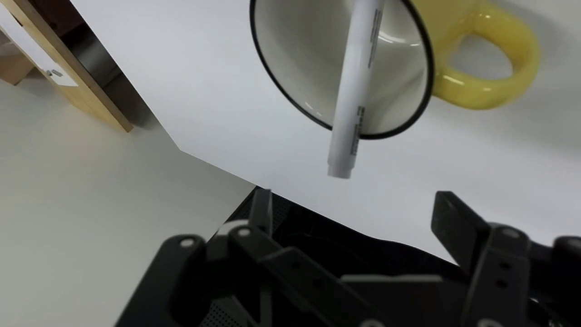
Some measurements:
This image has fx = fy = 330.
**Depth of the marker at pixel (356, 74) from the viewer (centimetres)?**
17.4 centimetres

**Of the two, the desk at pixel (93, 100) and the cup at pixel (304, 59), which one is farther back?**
the desk

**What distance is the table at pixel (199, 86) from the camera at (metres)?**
0.465 metres

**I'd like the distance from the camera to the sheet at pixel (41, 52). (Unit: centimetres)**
107.8 centimetres

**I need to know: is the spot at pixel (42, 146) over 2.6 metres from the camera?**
no

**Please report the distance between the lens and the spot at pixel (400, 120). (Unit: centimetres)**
16.2 centimetres

